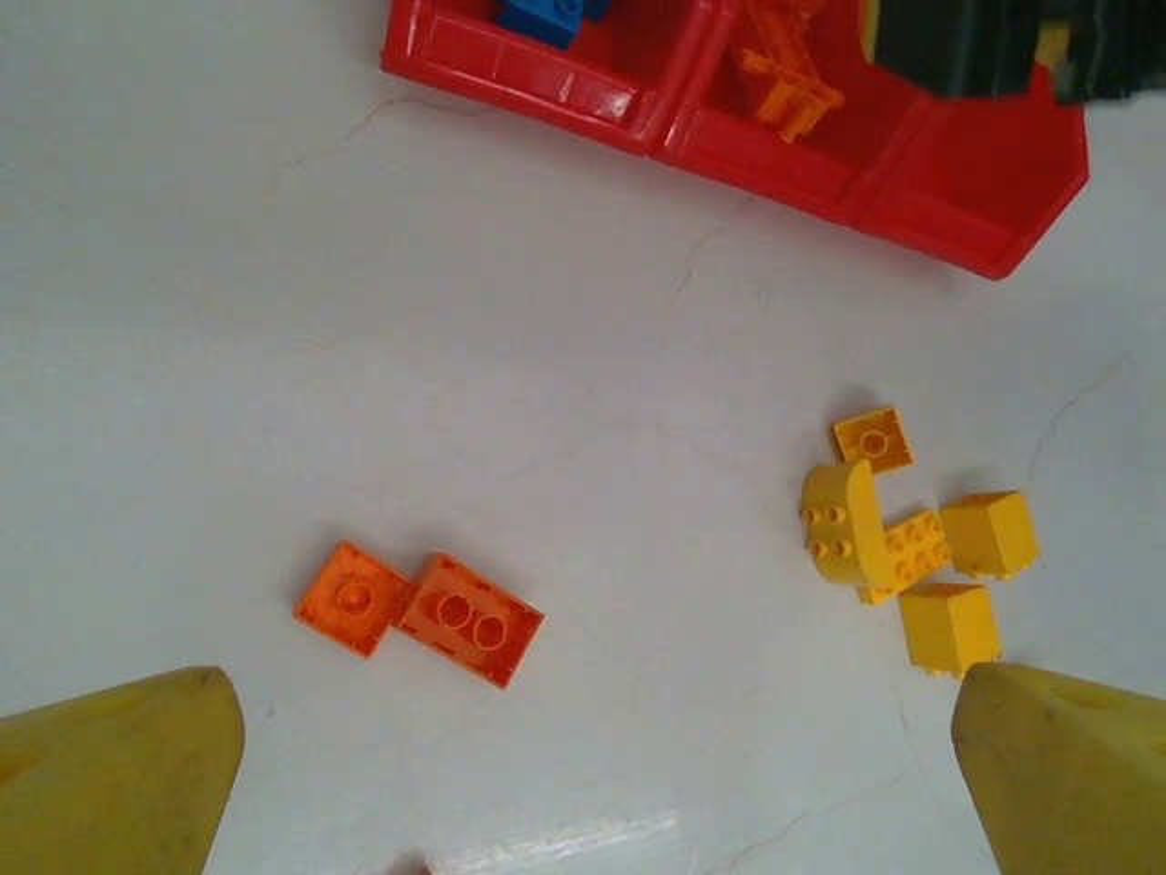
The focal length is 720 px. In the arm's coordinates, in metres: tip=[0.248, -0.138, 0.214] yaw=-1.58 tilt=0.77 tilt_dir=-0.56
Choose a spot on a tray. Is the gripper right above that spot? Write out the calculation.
Tray: pixel (948, 164)
Going straight down, the gripper lands at: (362, 623)
Offset right in the image ≈ 0.325 m
Offset up in the image ≈ 0.253 m
Image right, in the arm's axes = (cos(yaw), sin(yaw)) = (cos(-1.58), sin(-1.58)) = (-0.009, -1.000)
Image up, in the arm's axes = (-sin(yaw), cos(yaw)) = (1.000, -0.009)
Move = offset right × image right + offset up × image up = 0.325 × (-0.009, -1.000) + 0.253 × (1.000, -0.009) = (0.250, -0.327) m
Goal = tip + move = (0.248, -0.138) + (0.250, -0.327) = (0.498, -0.465) m
Distance to move = √(0.250² + (-0.327)²) = 0.412 m
Lined up (within 0.02 m)? 0.412 ≥ 0.02, so no
